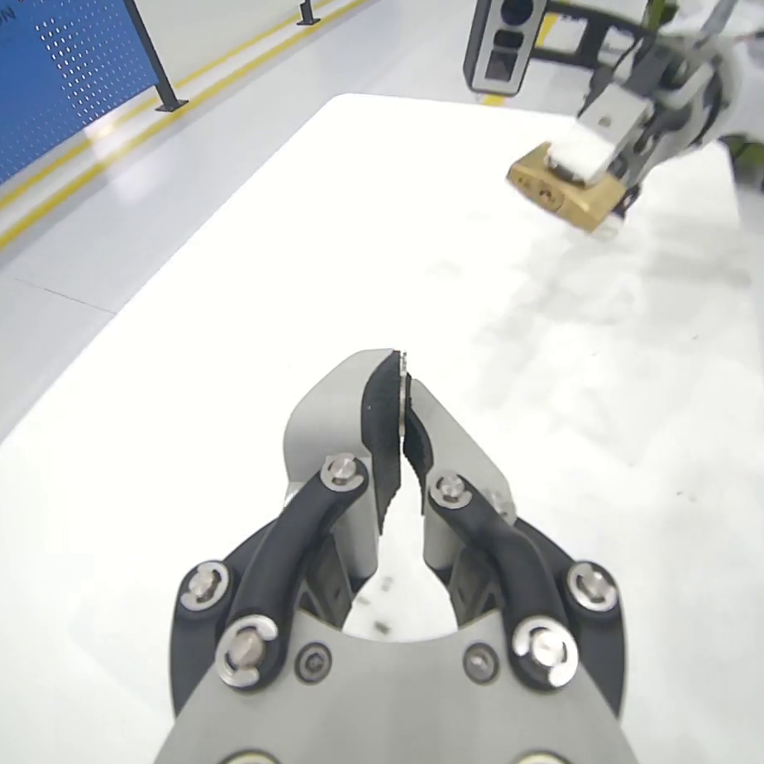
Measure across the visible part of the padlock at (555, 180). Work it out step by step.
Physical size ≈ 4.6 cm
Edge pixels: (516, 159), (612, 211)
Size in pixels = √((612 - 516)² + (211 - 159)²) = 109 px
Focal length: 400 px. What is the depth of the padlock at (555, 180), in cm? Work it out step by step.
Depth = focal length · physical size / size in pixels = 400 · 4.6 / 109 = 16.9 cm
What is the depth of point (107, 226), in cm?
150.1
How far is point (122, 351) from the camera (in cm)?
36.3
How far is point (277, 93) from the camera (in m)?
2.061
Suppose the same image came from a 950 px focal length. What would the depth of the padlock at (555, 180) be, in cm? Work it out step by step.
Depth = focal length · physical size / size in pixels = 950 · 4.6 / 109 = 40.1 cm
